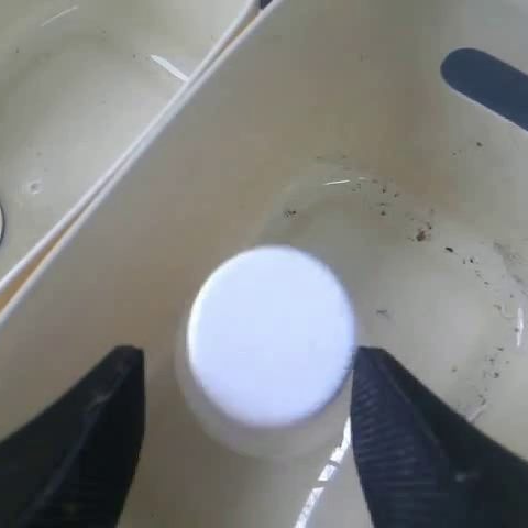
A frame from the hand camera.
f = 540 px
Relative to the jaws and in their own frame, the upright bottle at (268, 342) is 0.2 inches to the right, 0.3 inches up and 0.2 inches forward.
